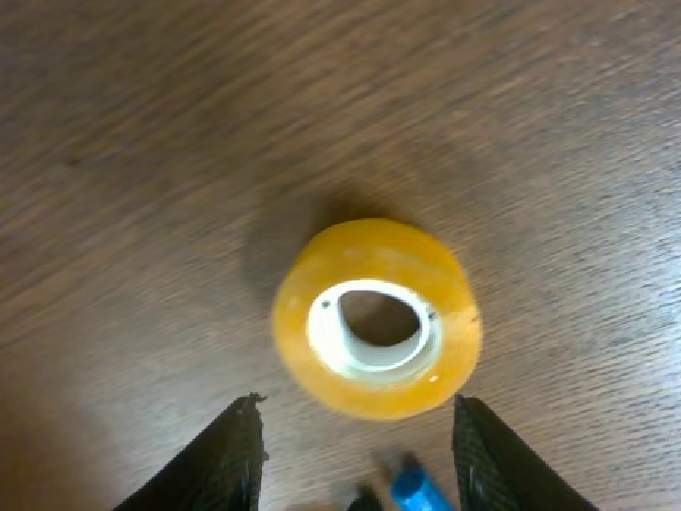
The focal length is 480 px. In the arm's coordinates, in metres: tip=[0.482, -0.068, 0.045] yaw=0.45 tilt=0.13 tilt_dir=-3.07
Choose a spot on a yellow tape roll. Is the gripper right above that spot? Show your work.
Yellow tape roll: at (369, 255)
Where the gripper would land: (382, 293)
Error right in the image ~ -0.003 m
Error up in the image ~ 0.020 m
Image right, in the arm's axes = (cos(yaw), sin(yaw)) = (cos(0.45), sin(0.45)) = (0.900, 0.435)
Image up, in the arm's axes = (-sin(yaw), cos(yaw)) = (-0.435, 0.900)
Move = error right * image right + error up * image up = -0.003 * (0.900, 0.435) + 0.020 * (-0.435, 0.900) = (-0.011, 0.017) m
Goal = tip + move = (0.482, -0.068) + (-0.011, 0.017) = (0.471, -0.051) m
Length of the move = sqrt((-0.011)**2 + 0.017**2) = 0.02025 m
Lined up (within 0.02 m)? 0.02025 >= 0.02, so no
